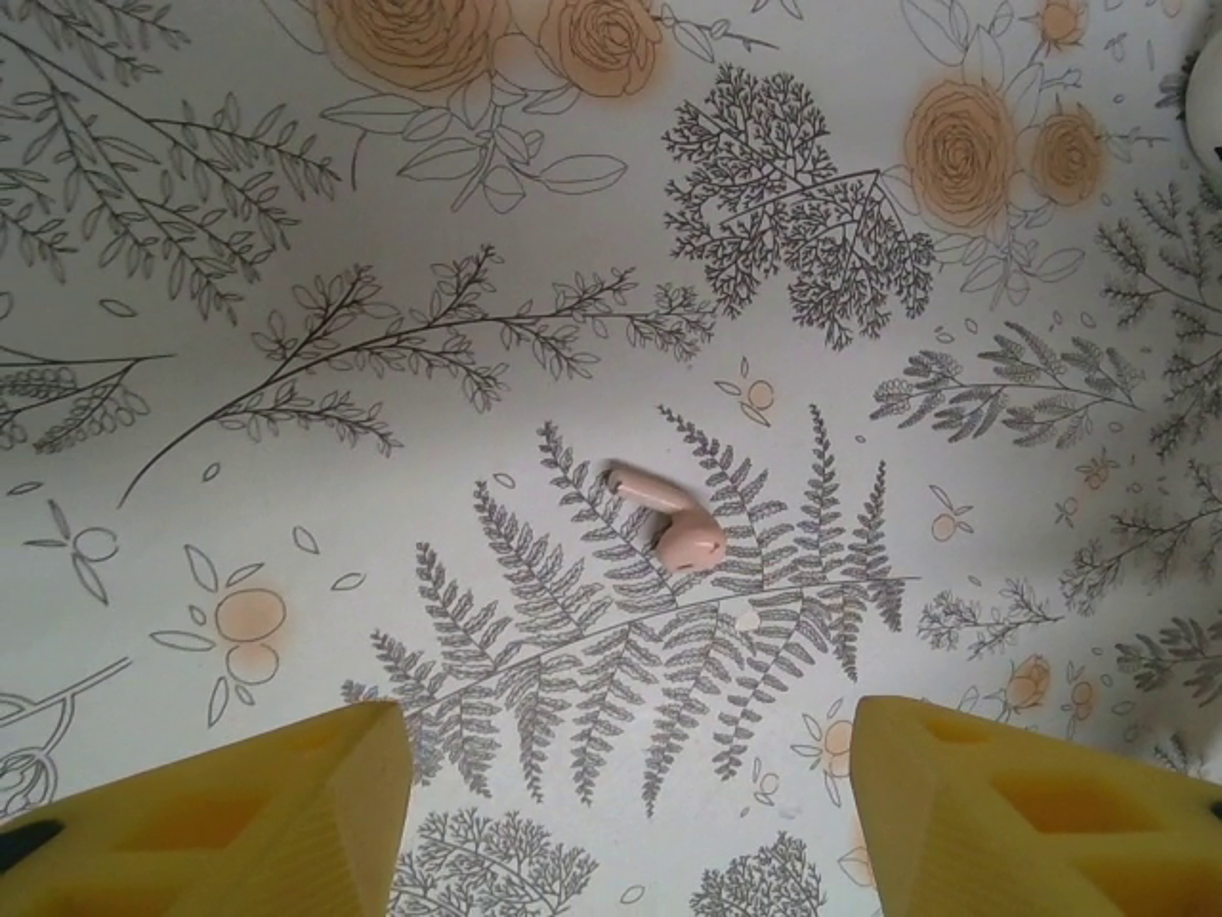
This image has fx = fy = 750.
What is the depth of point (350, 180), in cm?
14.8
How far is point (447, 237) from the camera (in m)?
0.16
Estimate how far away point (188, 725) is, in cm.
14.7
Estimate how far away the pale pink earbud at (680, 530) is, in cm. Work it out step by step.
Real size ≈ 2.8 cm
Edges: (638, 470), (708, 568)
Size in the image = √((708 - 638)² + (568 - 470)²) = 120 px
Distance from the camera = focal length · real size / size in the image = 750 · 2.8 / 120 = 17.5 cm
